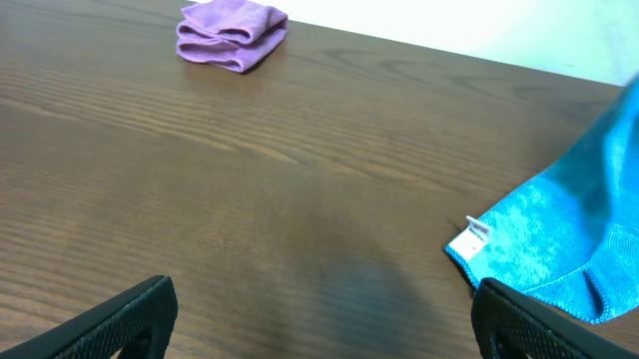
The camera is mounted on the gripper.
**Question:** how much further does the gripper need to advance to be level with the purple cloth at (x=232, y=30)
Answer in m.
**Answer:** 0.374 meters

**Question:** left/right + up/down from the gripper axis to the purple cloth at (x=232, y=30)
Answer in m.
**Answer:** 0.113 meters to the left, 0.063 meters up

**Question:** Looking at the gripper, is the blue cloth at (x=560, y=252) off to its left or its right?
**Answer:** Right

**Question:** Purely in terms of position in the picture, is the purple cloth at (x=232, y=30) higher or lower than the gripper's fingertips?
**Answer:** Higher

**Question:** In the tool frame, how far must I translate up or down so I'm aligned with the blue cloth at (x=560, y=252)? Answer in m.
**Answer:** 0.112 meters down

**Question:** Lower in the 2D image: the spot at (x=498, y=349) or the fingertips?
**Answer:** The spot at (x=498, y=349)

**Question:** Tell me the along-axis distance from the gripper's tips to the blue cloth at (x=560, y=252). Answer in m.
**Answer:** 0.158 meters

